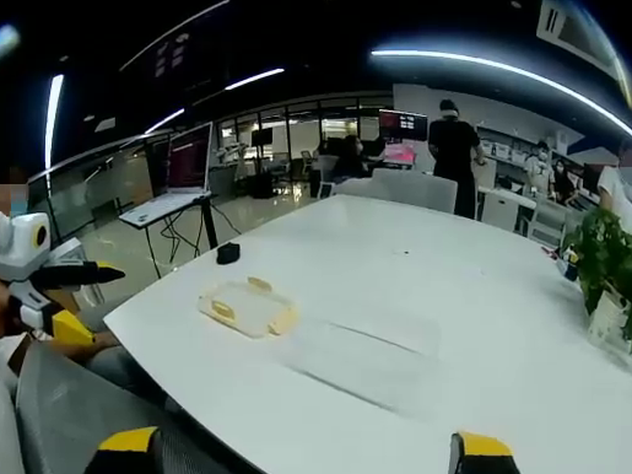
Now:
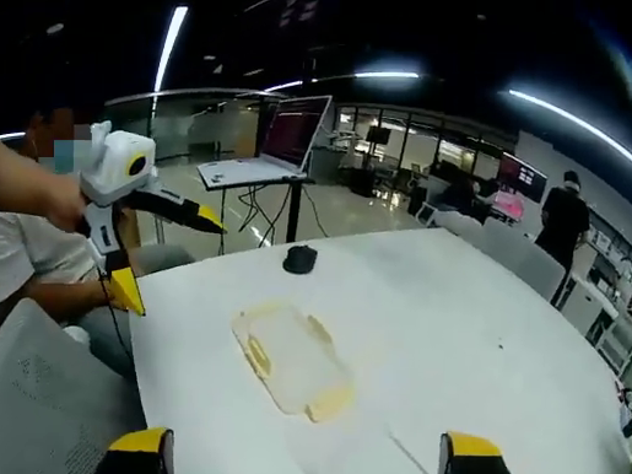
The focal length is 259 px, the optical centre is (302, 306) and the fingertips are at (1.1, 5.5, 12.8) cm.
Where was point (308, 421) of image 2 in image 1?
[273, 337]
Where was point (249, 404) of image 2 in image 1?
[228, 342]
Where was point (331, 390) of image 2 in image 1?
[282, 315]
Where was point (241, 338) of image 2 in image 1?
[205, 310]
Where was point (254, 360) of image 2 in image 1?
[220, 316]
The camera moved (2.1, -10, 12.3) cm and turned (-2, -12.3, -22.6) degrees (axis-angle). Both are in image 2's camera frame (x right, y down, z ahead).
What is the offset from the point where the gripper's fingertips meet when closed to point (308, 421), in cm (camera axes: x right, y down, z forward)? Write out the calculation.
In image 1: (273, 337)
Lens distortion: too large to triangulate
Depth by eye ~ 27.2 cm
Right of the camera ~ 0.7 cm
Down from the camera ~ 13.1 cm
From the fingertips = (right, down, depth) - fingertips = (0.7, 13.1, 27.2) - (1.1, 5.5, 12.8) = (-0.4, 7.6, 14.4) cm
Between the fingers? no
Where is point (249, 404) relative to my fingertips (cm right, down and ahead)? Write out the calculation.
In image 1: (228, 342)
Lens distortion: small
Without the rotation = (228, 342) rotated by (2, 12.3, 22.6) degrees = (278, 312)
Disparity in y = 312 - 404 = -92 px
Pixels from centre = 312 - 306 = 6 px
Depth = (focal length * move down - pixels from centre * move ahead) / disparity = (259 * (-10) - 6 * 12.3) / (-92) = (-2590 - 73.8) / (-92) = -2663.8 / (-92) = 29.0 cm
Right of the camera ~ -6.2 cm
Down from the camera ~ 11.8 cm
From the fingertips = (right, down, depth) - fingertips = (-6.2, 11.8, 29.0) - (1.1, 5.5, 12.8) = (-7.3, 6.3, 16.2) cm
Between the fingers? no
